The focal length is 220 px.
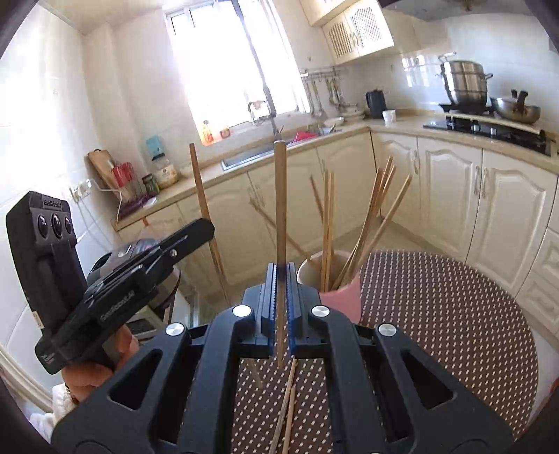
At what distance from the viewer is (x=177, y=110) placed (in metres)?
1.353

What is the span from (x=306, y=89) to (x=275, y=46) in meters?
0.532

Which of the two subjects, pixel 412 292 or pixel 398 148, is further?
pixel 398 148

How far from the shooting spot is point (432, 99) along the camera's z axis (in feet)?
3.818

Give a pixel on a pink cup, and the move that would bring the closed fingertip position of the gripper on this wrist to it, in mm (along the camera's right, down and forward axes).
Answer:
[341,292], offset (70, 52, 100)

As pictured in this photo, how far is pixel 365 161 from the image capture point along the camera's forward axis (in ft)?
4.440

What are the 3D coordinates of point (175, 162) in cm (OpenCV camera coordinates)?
(-79.2, -40.2, 146.7)

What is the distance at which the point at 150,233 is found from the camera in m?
1.023

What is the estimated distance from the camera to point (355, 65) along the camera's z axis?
1611 mm

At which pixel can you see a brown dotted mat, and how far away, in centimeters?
(437, 332), 21.6 centimeters

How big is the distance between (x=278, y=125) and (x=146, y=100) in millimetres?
1086

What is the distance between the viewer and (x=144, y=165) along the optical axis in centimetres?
129.9

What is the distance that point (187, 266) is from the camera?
1189 millimetres

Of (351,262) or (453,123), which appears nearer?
(351,262)

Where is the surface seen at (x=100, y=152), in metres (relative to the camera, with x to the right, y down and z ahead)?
(-1.122, -0.393, 0.949)

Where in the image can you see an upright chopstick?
[280,209]

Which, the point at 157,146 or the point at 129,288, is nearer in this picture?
the point at 129,288

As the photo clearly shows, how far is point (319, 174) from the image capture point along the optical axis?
1279 millimetres

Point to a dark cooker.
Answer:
(140,251)

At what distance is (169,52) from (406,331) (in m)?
2.011

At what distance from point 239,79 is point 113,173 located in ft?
4.050
